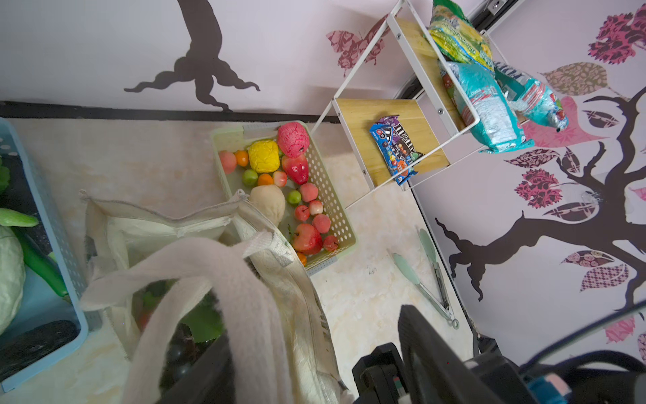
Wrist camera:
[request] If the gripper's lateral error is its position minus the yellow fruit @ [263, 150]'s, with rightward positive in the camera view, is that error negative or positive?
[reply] Positive
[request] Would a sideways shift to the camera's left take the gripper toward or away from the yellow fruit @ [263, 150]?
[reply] Toward
